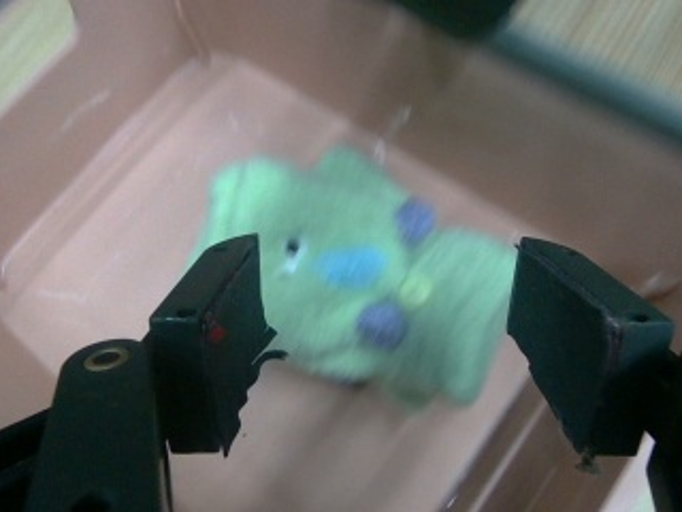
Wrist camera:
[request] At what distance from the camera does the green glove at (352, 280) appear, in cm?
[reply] 14.9
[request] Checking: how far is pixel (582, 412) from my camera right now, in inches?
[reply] 3.0
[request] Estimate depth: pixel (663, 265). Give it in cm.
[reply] 15.1
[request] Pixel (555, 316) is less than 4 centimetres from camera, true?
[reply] no
